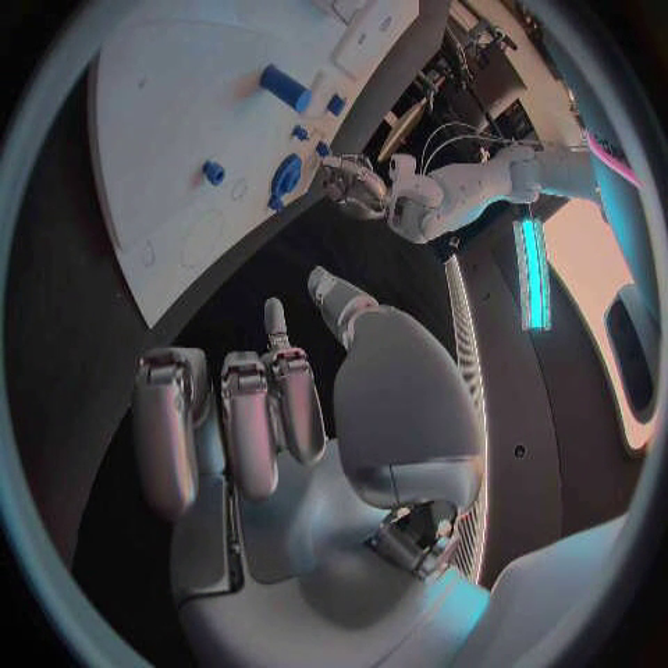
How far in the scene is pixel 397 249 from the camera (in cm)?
164.9

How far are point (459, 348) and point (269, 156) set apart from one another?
6.688 ft

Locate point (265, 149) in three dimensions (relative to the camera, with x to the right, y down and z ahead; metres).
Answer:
(-0.072, -0.167, 0.166)

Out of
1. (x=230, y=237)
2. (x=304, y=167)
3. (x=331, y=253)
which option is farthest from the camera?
(x=331, y=253)

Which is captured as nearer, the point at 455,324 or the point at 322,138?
the point at 322,138

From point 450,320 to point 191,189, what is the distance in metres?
2.325

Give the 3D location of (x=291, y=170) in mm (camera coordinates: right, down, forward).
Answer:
(-55, -192, 232)

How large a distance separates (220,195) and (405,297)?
60.16 inches

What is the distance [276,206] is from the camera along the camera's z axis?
270 mm

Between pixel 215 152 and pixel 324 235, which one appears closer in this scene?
pixel 215 152

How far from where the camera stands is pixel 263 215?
279 millimetres

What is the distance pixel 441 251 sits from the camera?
2205mm

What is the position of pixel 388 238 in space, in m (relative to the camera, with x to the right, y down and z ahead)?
(0.566, -0.714, 1.621)

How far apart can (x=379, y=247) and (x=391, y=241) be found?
255mm

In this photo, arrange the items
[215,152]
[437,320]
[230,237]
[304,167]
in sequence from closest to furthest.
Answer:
[215,152]
[230,237]
[304,167]
[437,320]

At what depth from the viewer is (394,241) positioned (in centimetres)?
166.4

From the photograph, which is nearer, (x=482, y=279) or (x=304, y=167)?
(x=304, y=167)

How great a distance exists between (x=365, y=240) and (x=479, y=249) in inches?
70.98

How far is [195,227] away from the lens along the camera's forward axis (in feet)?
0.479

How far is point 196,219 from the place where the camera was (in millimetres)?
140

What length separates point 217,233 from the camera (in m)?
0.192

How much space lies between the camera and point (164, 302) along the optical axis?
0.528ft

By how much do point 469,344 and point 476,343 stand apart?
7.7 centimetres
